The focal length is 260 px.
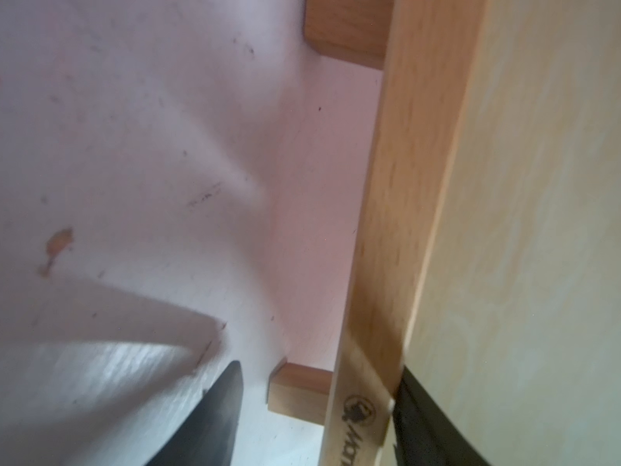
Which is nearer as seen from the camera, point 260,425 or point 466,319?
point 466,319

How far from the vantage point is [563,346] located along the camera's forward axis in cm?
8.9

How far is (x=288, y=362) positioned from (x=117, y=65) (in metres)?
0.13

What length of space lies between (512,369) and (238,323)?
105 mm

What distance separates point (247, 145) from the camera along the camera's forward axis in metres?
0.09

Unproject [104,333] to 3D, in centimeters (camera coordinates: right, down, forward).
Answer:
(-5.2, 2.4, 6.7)

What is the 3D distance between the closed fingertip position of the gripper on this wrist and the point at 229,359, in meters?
0.04

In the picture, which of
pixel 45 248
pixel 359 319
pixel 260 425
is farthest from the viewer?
pixel 260 425

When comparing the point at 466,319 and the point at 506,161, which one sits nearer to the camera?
the point at 506,161

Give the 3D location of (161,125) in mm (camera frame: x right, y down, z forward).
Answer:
(-37, -25, 65)

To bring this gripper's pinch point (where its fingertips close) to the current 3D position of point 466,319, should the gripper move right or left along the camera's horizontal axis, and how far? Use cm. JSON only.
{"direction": "right", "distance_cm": 5.6}

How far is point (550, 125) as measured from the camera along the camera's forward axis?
0.224ft

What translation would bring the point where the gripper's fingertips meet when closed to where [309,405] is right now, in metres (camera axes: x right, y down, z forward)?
(-0.002, 0.029, 0.032)

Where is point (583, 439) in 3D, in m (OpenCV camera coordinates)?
(0.100, 0.070, 0.094)

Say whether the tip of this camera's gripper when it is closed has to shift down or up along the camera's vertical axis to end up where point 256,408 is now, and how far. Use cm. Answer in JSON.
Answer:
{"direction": "down", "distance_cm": 3.0}

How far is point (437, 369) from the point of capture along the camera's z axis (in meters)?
0.10

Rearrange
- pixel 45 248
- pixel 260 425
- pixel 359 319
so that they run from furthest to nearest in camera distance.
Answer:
pixel 260 425
pixel 359 319
pixel 45 248

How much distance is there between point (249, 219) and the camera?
9.5 cm

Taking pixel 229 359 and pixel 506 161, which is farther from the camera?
pixel 229 359

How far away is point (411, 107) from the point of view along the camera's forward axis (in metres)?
0.06

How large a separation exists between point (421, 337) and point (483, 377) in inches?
1.07

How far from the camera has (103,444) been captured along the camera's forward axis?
7.3cm

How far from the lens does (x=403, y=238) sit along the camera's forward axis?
0.233 feet

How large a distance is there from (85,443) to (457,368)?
12.0 cm

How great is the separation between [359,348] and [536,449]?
8.6 centimetres

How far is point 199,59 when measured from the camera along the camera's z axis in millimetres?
68

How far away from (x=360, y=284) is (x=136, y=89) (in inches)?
2.84
